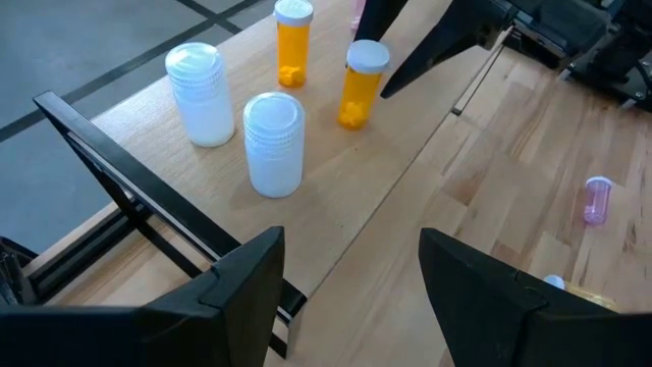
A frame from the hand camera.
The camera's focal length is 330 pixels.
Query: Determine how far the end effector tips are from the white cap at (368, 55).
Result: roughly 0.142 metres
